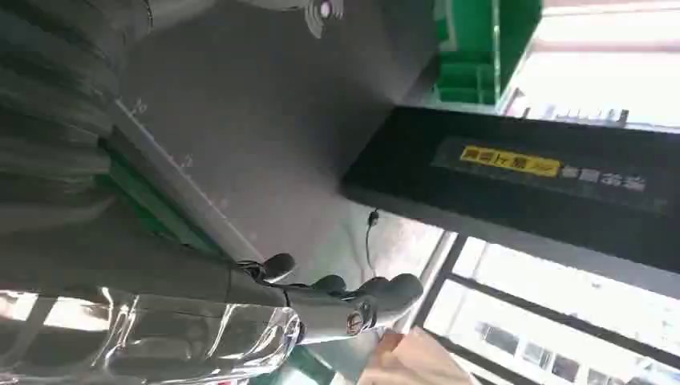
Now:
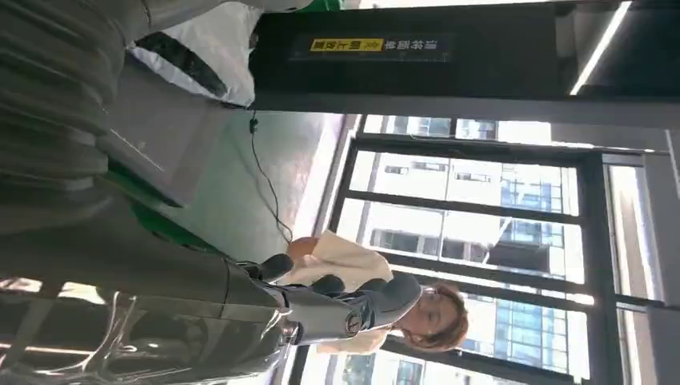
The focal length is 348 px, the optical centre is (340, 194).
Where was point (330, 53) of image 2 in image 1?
[485, 166]
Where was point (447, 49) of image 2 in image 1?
[664, 195]
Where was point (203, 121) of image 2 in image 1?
[322, 212]
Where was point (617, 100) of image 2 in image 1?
out of view
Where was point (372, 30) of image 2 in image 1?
[547, 148]
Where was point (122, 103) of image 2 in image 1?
[245, 195]
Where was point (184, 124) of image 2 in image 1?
[302, 216]
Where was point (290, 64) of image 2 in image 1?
[433, 170]
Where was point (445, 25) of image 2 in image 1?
[661, 160]
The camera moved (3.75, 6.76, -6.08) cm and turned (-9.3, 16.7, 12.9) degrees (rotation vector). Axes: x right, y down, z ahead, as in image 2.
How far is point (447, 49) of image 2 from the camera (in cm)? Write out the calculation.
Same point in image 1: (664, 195)
Lens distortion: small
With the camera's turn undone = (664, 195) rotated by (9.3, -16.7, -12.9) degrees = (506, 92)
Parallax in x = 506 − 447 = 59 px
Pixels from centre = 506 − 340 = 166 px
Depth = (focal length × move right − pixels from centre × move ahead) / parallax = (348 × 3.75 − 166 × (-6.08)) / 59 = (1305 − (-1009.28)) / 59 = 2314.28 / 59 = 39.2 cm
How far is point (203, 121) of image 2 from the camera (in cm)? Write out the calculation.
Same point in image 1: (322, 212)
Lens distortion: small
With the camera's turn undone = (322, 212) rotated by (9.3, -16.7, -12.9) degrees = (214, 171)
Parallax in y = 171 − 121 = 50 px
Pixels from centre = 171 − 194 = -23 px
Depth = (focal length × move down − pixels from centre × move ahead) / parallax = (348 × 6.76 − (-23) × (-6.08)) / 50 = (2352.48 − 139.84) / 50 = 2212.64 / 50 = 44.3 cm
